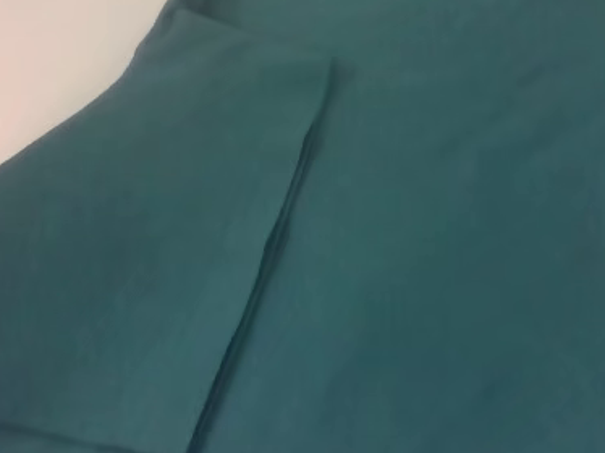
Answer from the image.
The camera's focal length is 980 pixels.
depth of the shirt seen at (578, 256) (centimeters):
34.2
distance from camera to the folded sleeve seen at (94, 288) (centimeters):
38.5
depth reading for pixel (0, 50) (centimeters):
48.7
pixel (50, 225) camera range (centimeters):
40.7
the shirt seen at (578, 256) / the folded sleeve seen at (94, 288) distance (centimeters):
18.3
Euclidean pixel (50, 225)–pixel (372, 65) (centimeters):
15.0
